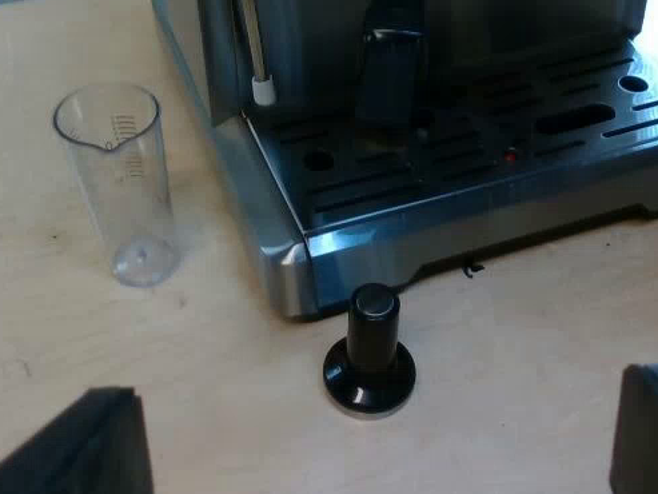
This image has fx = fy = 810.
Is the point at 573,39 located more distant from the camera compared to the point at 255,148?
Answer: yes
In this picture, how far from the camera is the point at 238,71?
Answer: around 19in
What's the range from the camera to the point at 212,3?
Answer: around 18in
